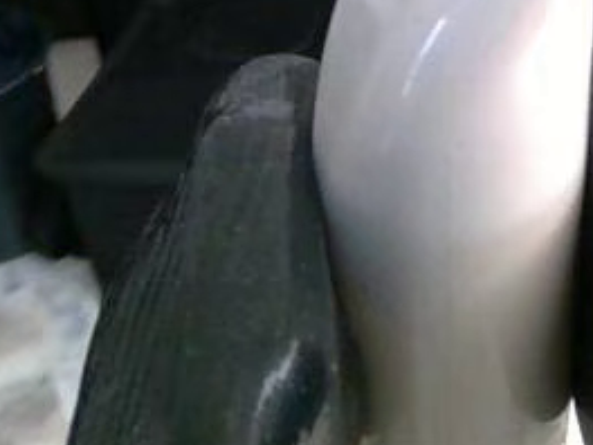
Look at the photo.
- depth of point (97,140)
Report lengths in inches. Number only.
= 39.0
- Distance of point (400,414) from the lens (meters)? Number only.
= 0.077
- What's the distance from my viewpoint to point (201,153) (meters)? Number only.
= 0.072
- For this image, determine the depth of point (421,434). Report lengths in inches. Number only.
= 3.1
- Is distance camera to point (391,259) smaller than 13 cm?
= yep
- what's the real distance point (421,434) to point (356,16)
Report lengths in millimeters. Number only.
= 36
